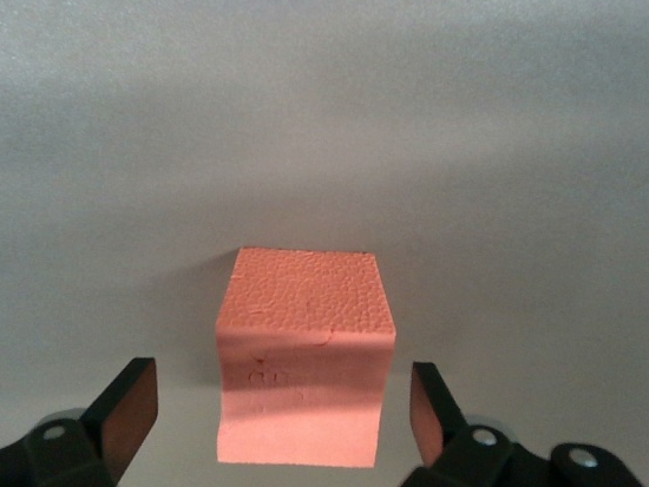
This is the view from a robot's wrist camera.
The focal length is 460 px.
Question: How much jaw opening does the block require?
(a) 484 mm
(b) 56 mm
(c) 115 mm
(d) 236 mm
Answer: b

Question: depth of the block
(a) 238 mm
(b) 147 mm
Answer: b

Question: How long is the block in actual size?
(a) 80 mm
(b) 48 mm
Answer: a

